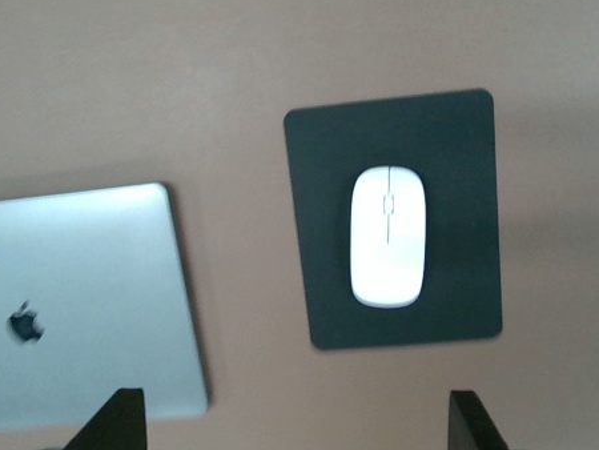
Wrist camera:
<question>How far off is the spot at (561, 165) from whoever took this picture?</question>
<answer>Depth: 394 millimeters.</answer>
<question>How far off is the laptop at pixel (32, 296) from whoever took this picture?</question>
<answer>Depth: 463 millimeters.</answer>
<question>How far off is the spot at (505, 88) from whoever took this picture?</question>
<answer>Depth: 386 millimeters.</answer>
<question>How far off is the spot at (245, 1) from whoever took this picture?</question>
<answer>Depth: 394 millimeters.</answer>
